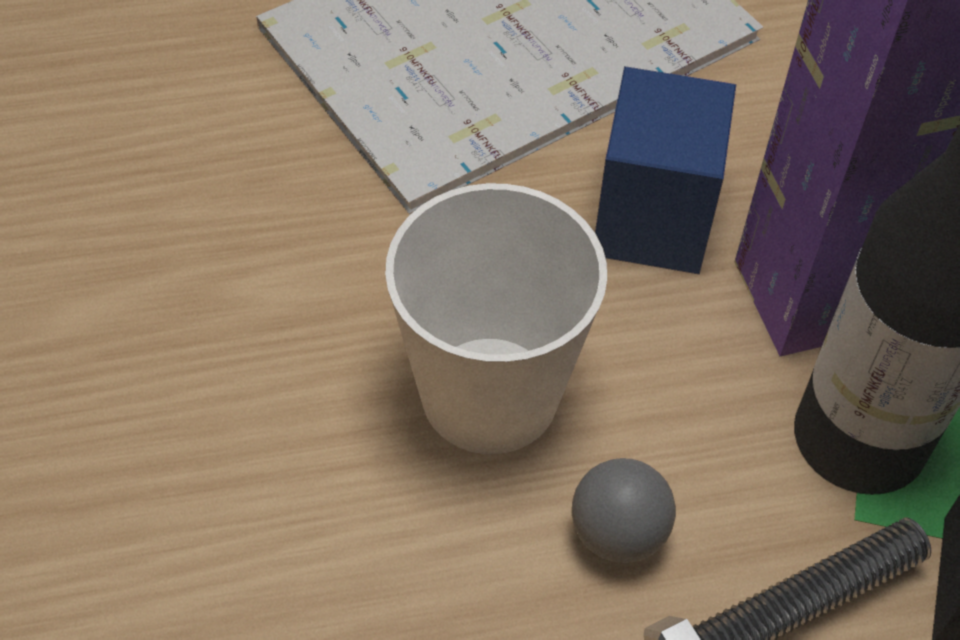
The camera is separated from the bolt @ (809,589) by 560 millimeters.
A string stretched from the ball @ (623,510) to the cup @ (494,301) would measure 121 millimeters.
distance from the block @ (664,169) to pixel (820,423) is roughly 129 millimeters
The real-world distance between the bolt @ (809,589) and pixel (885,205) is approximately 156 millimeters.
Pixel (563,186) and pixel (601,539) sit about 210 millimeters from each other.
